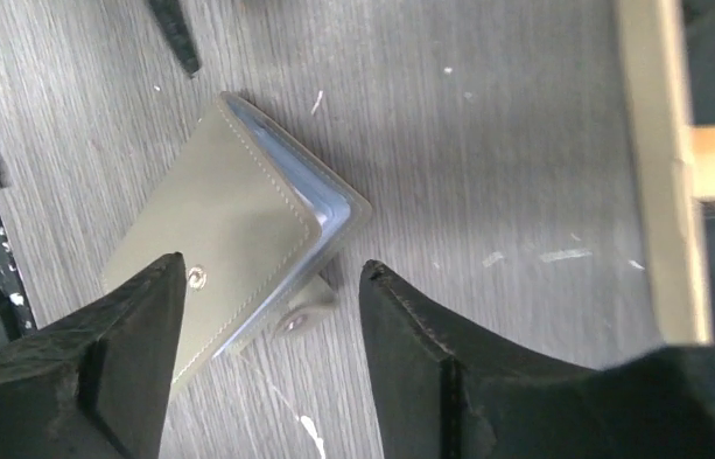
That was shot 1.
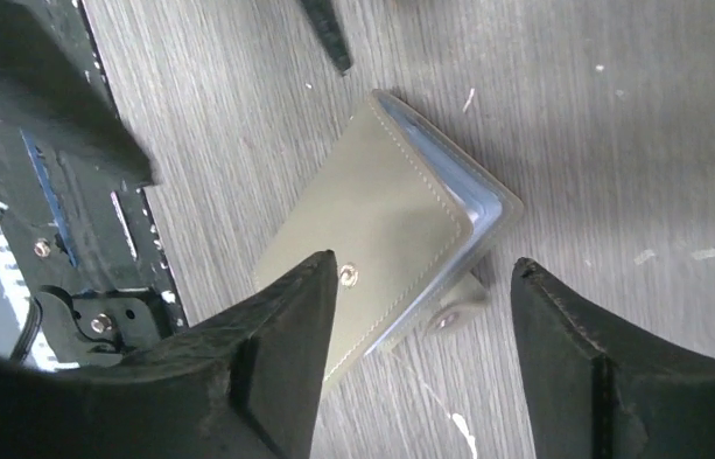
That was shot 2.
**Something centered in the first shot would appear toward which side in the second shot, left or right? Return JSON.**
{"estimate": "right"}

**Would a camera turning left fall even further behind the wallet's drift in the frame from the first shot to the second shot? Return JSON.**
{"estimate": "yes"}

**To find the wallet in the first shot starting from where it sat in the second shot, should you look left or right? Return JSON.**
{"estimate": "left"}

